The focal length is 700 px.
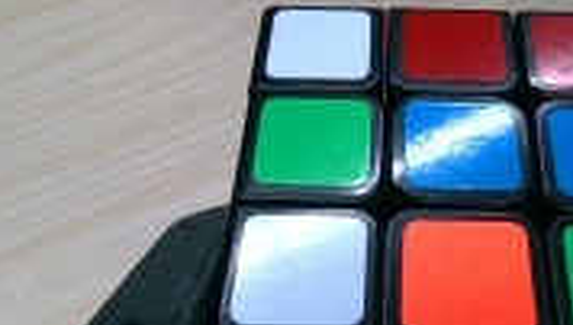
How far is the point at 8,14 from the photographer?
294 mm

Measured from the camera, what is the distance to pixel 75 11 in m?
0.29

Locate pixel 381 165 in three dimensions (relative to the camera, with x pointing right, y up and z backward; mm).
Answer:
(12, 0, -83)

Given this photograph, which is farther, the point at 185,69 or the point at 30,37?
the point at 30,37

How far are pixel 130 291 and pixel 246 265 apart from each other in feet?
0.04

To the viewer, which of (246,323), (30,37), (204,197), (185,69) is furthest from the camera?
(30,37)

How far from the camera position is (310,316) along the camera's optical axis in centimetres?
7.2

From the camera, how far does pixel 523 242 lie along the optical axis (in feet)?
0.24

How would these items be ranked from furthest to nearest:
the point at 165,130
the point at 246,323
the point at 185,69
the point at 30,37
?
the point at 30,37, the point at 185,69, the point at 165,130, the point at 246,323

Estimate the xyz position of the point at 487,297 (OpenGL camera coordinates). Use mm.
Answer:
(21, -14, -71)

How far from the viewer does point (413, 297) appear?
7.2 centimetres

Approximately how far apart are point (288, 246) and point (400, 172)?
1.6cm

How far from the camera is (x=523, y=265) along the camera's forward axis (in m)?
0.07

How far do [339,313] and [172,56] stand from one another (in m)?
0.20

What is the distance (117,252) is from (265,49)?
0.12 metres

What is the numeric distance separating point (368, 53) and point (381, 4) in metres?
0.18

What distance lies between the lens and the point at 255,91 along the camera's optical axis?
0.09 meters

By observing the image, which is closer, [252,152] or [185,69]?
[252,152]

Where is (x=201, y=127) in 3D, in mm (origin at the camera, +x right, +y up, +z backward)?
(-26, 11, -233)

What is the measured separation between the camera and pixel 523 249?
74 mm

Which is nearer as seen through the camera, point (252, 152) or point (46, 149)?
point (252, 152)

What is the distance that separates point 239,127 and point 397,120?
5.75 inches

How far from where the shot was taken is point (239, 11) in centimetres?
27.5
